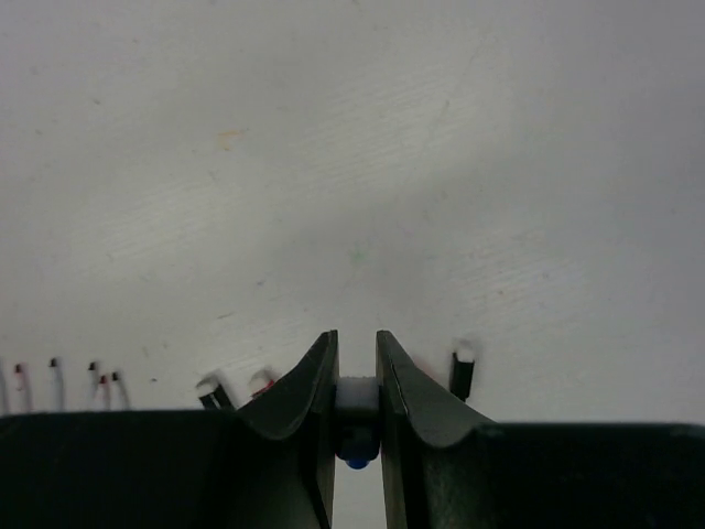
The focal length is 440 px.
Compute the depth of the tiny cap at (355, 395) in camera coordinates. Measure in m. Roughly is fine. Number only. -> 0.11
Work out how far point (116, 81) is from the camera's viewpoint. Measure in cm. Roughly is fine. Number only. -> 25
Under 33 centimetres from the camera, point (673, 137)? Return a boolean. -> true
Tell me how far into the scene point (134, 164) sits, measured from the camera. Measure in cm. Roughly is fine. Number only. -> 26
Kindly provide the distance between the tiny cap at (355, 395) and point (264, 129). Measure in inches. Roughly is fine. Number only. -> 7
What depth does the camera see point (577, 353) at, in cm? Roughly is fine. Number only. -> 26
